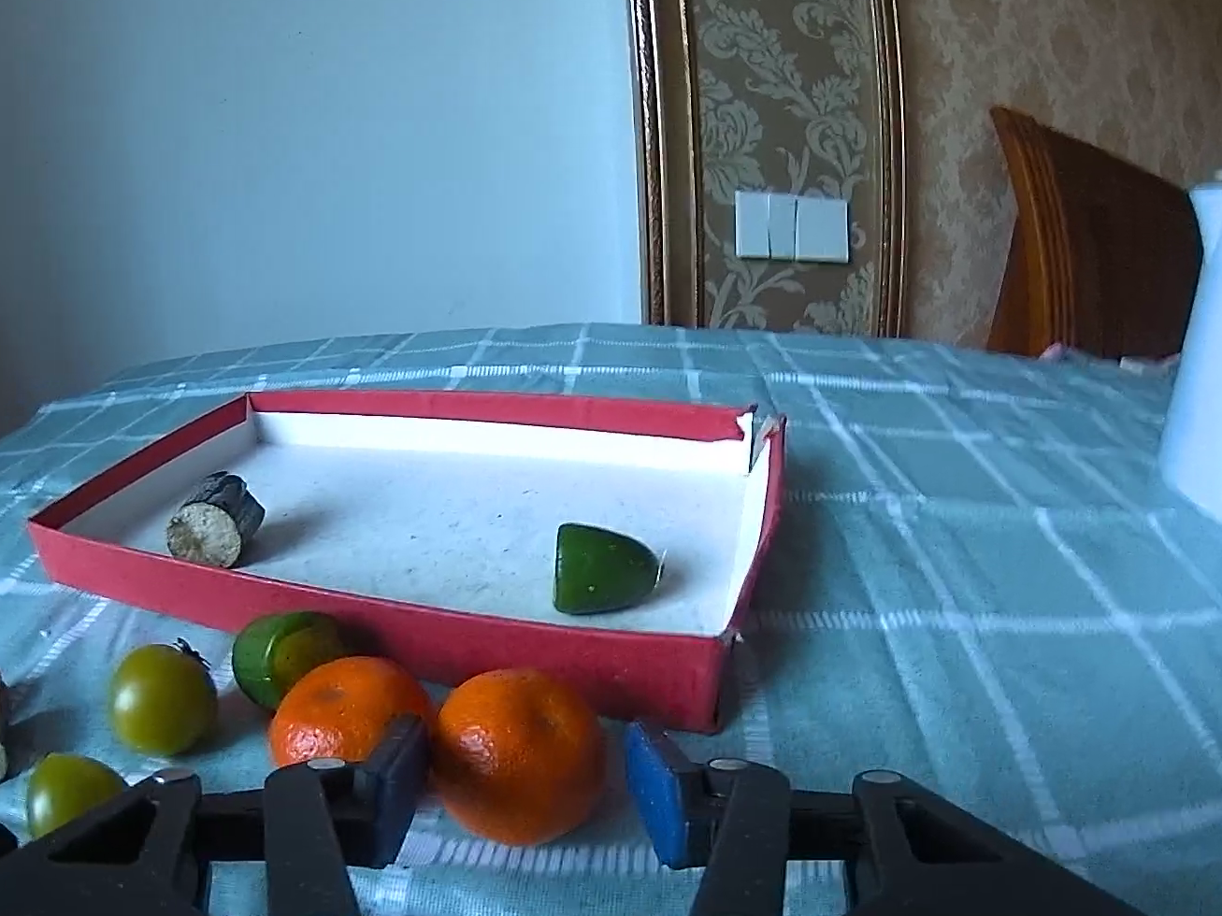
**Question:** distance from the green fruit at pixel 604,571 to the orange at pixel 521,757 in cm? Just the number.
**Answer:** 10.1

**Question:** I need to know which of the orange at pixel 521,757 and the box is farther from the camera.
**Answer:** box

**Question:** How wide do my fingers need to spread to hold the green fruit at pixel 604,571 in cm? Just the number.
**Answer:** 3.8

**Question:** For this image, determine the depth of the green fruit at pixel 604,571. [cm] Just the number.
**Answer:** 24.1

